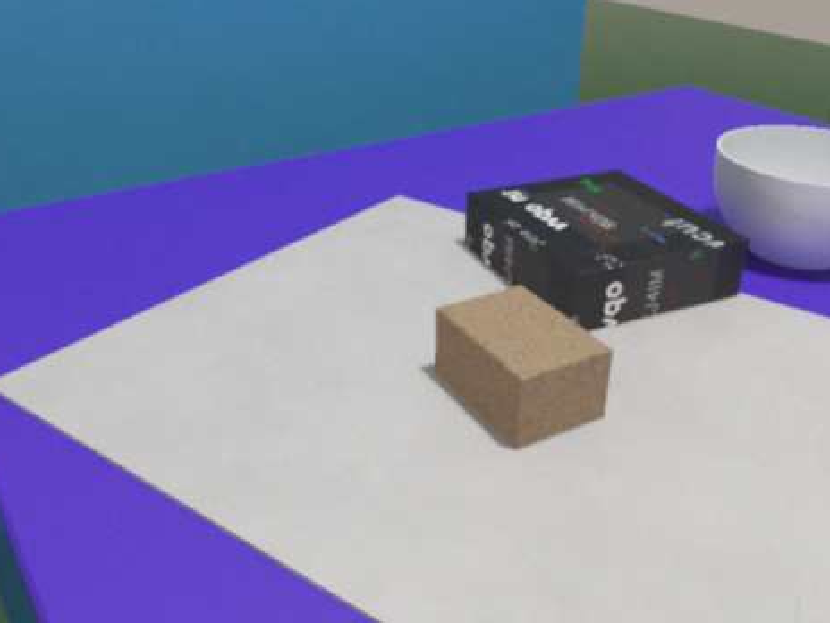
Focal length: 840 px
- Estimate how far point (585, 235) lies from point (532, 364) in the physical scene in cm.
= 12.8
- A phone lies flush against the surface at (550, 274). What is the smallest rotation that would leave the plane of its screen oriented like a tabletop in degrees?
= 90
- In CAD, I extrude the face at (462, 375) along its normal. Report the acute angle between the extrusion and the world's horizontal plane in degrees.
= 0
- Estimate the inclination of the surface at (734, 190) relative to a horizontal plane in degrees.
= 83
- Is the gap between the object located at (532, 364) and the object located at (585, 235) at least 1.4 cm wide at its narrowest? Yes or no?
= yes
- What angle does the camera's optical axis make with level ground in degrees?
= 29
